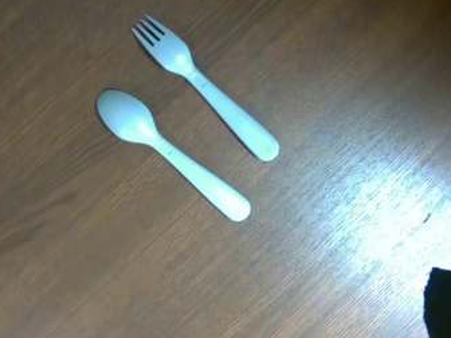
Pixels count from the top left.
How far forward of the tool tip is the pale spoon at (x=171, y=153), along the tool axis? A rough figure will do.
Roughly 10 in
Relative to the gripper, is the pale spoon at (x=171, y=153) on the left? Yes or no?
Yes
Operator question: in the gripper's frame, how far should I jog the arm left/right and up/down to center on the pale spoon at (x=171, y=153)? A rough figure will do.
Left: 1 in, down: 4 in
